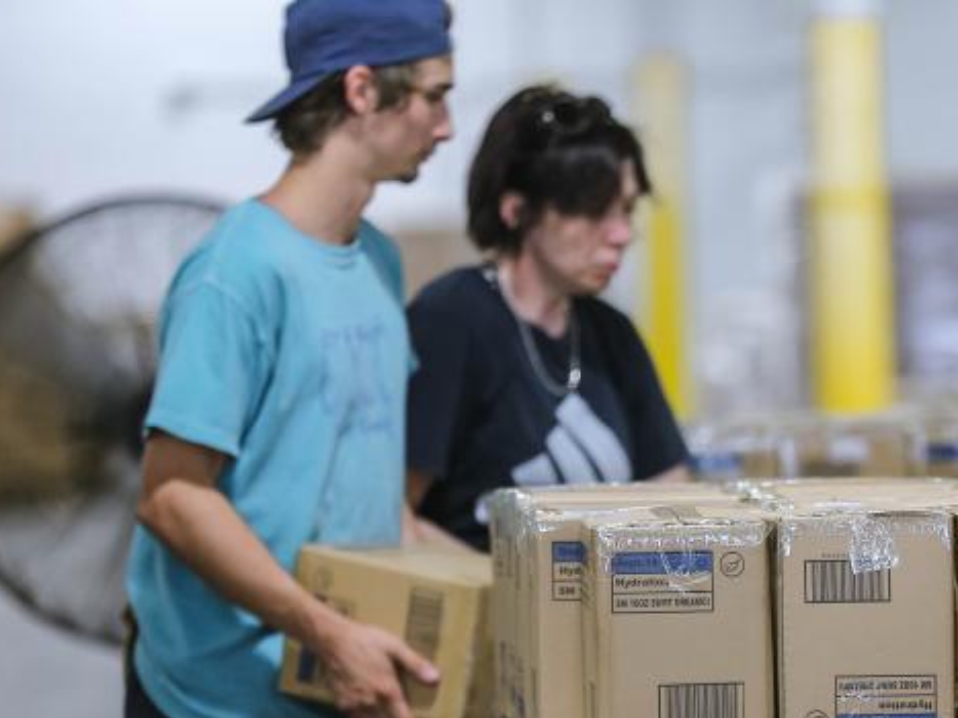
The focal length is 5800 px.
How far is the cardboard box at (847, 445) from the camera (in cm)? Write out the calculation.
Endpoints: (793, 445), (916, 445)
Real span ≈ 22.0 cm
Apparent span = 916 - 793 = 123 px
Depth = focal length × real span / apparent span = 5800 × 22.0 / 123 = 1037.4 cm
